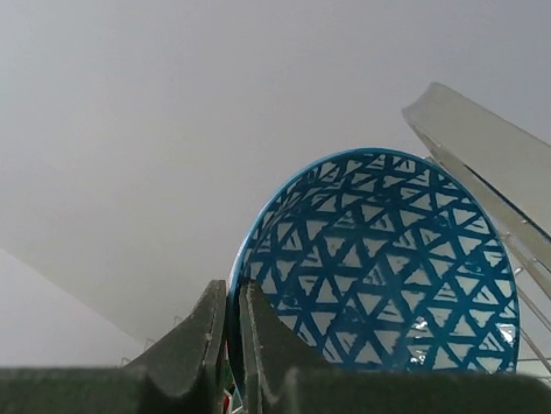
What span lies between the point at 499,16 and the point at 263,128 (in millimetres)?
209

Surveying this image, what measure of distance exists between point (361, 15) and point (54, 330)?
2.803 ft

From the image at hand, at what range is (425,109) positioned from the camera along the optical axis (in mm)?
213

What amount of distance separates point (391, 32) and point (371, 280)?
8.22 inches

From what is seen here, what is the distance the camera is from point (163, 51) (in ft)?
1.43

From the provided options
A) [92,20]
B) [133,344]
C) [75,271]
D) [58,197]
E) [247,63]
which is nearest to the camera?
[247,63]

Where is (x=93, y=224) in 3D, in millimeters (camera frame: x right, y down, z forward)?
(-284, 27, 695)

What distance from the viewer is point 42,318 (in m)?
0.89

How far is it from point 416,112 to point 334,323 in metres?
0.10

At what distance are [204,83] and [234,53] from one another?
2.06 inches

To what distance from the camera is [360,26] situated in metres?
0.34

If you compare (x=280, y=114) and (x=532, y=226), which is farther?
(x=280, y=114)

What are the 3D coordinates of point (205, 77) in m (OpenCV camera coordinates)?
(-0.066, -0.121, 0.433)

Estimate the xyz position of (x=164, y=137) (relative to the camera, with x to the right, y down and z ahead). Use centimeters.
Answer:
(-12.4, -7.8, 50.9)

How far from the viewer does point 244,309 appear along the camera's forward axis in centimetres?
11.3

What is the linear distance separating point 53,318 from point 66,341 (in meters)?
0.05

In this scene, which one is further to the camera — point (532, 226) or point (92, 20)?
point (92, 20)

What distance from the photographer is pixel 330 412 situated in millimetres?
31

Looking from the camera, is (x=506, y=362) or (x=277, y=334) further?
(x=506, y=362)

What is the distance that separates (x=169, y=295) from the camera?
0.78m

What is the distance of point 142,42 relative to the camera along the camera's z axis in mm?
435

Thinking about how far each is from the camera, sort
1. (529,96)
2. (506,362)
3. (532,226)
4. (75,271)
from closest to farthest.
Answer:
(532,226)
(506,362)
(529,96)
(75,271)

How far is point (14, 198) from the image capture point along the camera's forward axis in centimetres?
72.0
